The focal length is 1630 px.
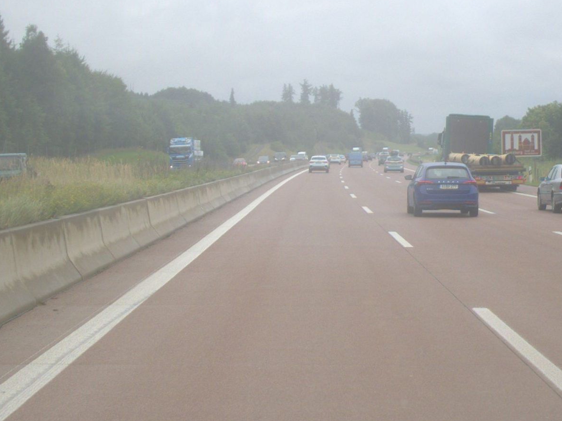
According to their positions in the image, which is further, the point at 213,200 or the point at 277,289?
the point at 213,200

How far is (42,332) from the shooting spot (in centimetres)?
1457

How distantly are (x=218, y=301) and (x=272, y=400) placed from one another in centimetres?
755

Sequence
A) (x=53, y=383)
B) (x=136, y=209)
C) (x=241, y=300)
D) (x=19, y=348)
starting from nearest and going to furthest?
(x=53, y=383), (x=19, y=348), (x=241, y=300), (x=136, y=209)

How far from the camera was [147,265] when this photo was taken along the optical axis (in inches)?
928

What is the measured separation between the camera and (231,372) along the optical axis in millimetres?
11918

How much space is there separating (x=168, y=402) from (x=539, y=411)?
2.34 meters

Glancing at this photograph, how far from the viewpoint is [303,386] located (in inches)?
441

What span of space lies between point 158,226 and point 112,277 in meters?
8.52

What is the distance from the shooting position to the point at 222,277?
21347 mm

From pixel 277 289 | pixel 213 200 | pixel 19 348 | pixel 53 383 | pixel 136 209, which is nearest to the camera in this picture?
pixel 53 383

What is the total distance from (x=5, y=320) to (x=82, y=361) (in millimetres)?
2470

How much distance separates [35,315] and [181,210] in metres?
18.7

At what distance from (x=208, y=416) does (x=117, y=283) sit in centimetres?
1074

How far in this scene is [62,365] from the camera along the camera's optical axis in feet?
40.2

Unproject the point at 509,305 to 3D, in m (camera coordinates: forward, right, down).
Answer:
(17.28, 2.42, 1.00)

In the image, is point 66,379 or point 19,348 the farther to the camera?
point 19,348

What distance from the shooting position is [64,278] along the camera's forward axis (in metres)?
18.5

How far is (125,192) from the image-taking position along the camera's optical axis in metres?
26.6

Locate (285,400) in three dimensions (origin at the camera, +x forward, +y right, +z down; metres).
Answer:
(10.49, 0.03, 1.21)

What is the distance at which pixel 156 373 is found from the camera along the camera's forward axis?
11844 millimetres

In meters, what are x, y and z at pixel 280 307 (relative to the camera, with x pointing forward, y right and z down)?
(17.07, 0.00, 1.01)

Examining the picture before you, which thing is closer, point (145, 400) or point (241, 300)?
point (145, 400)
